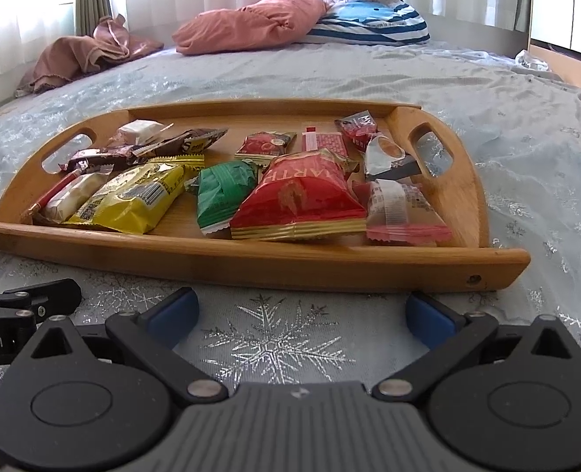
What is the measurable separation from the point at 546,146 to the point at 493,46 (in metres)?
1.480

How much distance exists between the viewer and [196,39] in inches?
36.05

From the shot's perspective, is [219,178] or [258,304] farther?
[219,178]

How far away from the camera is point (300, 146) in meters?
0.278

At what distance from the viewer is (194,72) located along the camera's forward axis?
65.6 centimetres

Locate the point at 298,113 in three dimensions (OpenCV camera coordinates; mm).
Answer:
(8, -133, 340)

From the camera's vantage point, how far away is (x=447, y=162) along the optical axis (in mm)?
213

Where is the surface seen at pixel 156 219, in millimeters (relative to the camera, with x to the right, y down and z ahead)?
(-81, -9, 187)

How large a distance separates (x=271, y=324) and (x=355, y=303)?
4.0 centimetres

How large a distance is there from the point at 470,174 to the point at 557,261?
0.259ft

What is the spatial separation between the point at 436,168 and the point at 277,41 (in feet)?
2.939

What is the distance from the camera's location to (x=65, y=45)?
0.890 meters

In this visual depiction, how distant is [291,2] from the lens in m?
0.962

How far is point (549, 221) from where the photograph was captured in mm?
181

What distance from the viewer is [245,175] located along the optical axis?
179 mm

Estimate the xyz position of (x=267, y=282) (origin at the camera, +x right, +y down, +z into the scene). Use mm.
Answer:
(-11, 22, 151)

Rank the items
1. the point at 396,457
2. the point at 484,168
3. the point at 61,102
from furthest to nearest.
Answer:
1. the point at 61,102
2. the point at 484,168
3. the point at 396,457

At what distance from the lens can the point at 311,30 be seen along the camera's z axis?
102.5cm

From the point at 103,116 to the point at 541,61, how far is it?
1.389 meters

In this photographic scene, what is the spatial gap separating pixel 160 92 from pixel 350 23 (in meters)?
0.900

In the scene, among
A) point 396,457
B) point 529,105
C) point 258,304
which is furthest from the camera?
point 529,105

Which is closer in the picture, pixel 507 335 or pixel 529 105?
pixel 507 335

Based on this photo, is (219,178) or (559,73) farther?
(559,73)
